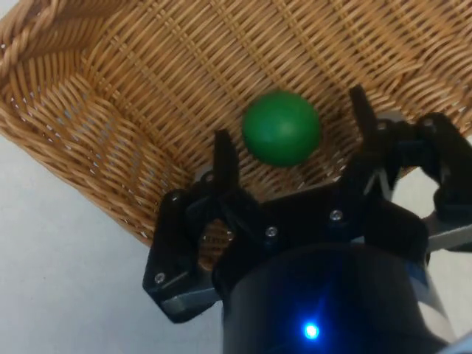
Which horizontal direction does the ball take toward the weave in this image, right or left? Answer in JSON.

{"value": "left"}

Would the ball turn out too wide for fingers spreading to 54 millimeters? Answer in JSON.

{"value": false}

